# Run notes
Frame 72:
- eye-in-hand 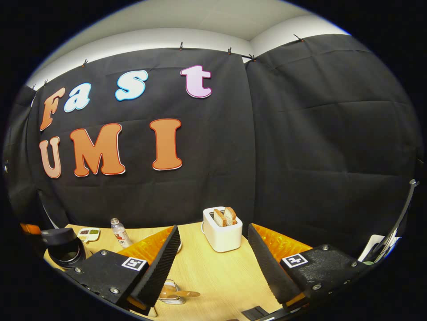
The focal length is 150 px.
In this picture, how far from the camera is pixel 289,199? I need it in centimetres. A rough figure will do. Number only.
68
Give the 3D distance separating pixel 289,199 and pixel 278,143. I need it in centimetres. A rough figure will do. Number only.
36
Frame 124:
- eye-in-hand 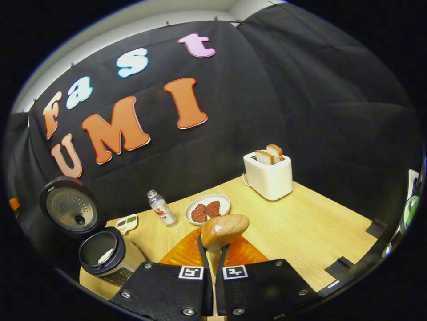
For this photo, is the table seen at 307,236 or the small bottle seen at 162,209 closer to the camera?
table
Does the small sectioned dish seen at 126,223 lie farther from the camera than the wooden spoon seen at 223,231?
yes
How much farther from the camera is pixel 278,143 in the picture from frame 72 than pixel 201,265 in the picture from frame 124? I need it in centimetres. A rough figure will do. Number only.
68
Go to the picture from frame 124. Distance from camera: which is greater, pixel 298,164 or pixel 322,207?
pixel 298,164
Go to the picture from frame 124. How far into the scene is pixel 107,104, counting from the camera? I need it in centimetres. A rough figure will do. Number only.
54
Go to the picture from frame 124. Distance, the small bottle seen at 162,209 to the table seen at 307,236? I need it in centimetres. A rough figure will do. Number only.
50
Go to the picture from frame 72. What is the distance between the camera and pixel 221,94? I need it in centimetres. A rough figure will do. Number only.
80
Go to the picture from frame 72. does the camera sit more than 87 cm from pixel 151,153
no
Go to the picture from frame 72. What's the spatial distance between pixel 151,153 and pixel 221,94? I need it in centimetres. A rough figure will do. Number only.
57
